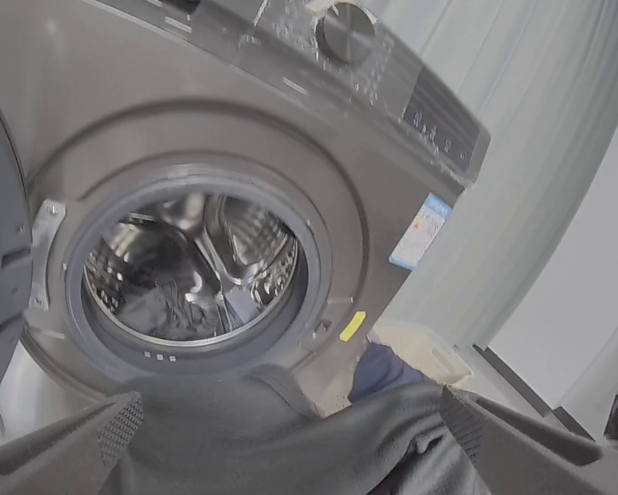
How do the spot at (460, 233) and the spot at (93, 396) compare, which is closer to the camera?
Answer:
the spot at (93, 396)
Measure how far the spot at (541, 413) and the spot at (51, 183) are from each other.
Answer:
about 276.5 cm
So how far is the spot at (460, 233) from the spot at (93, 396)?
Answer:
about 148.2 cm
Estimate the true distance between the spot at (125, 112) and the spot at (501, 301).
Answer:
about 235.5 cm
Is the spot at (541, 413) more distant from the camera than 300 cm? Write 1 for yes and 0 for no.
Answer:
0
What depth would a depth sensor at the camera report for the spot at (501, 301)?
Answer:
about 200.1 cm
